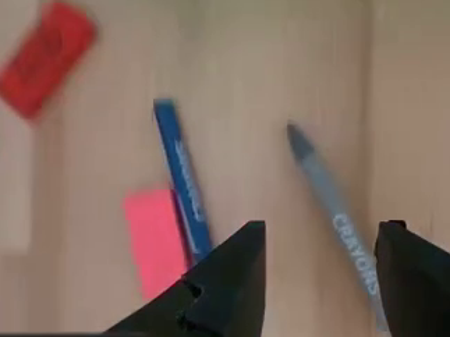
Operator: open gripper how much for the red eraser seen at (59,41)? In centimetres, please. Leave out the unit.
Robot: 2.1
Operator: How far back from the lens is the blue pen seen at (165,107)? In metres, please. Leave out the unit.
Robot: 0.176
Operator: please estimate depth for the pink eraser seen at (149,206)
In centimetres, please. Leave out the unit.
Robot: 17.8
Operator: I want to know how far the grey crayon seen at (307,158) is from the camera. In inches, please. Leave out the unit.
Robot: 6.8
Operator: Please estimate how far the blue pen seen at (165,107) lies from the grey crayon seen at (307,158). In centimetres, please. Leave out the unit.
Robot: 5.9
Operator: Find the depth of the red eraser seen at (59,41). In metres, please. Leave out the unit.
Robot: 0.181
